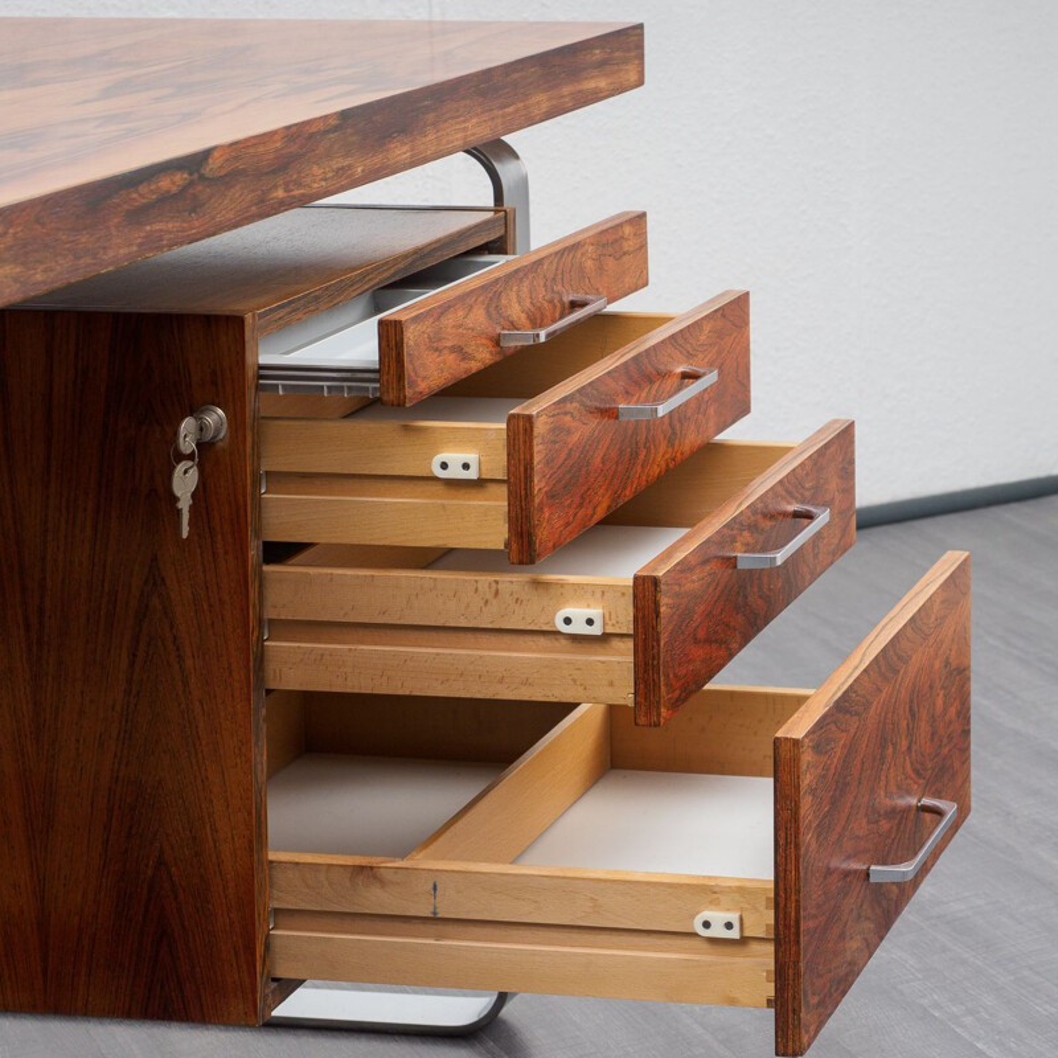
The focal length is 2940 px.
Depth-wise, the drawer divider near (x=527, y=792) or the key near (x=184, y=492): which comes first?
The key.
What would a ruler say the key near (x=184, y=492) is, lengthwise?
Roughly 5 cm.
